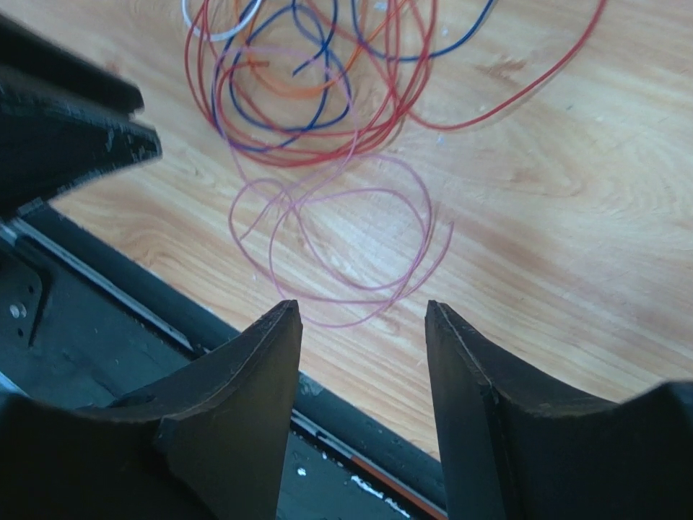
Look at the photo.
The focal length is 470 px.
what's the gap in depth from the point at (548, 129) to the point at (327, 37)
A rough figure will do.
Close to 0.04 metres.
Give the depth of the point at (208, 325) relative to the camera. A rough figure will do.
0.32 metres, roughly.
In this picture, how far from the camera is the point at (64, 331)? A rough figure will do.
0.37 metres or so.
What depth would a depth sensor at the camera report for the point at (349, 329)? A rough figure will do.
Roughly 0.28 metres.
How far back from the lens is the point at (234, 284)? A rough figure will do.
Estimated at 0.30 metres.
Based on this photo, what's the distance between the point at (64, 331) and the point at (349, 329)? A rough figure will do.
About 0.24 metres, straight-line.
